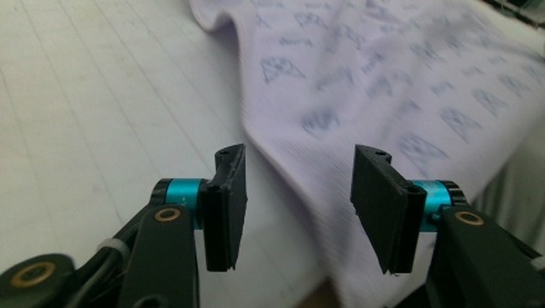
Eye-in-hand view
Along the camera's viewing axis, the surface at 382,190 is 80 millimetres out.
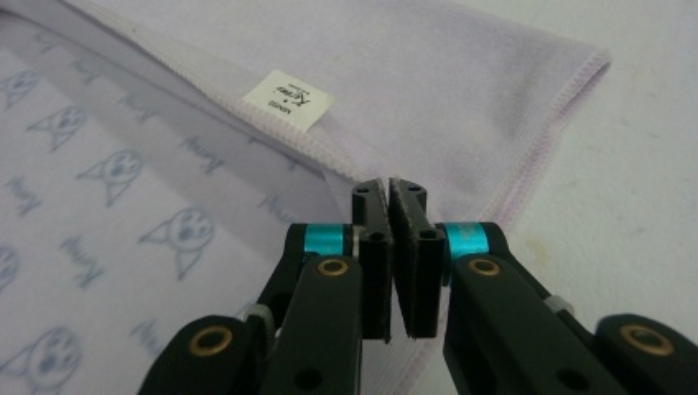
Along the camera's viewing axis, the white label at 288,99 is 174 millimetres out.
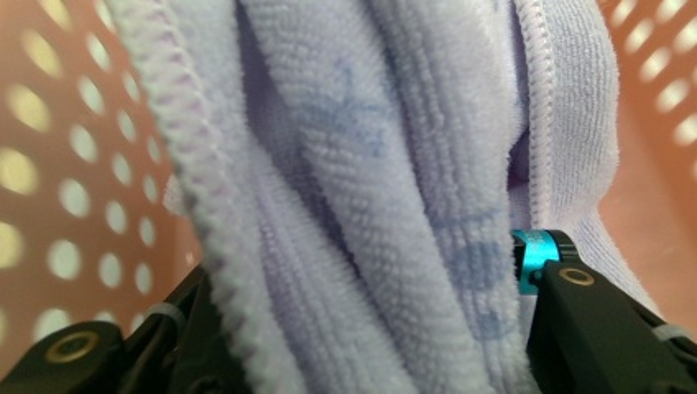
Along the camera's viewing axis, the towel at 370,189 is 60 millimetres out.
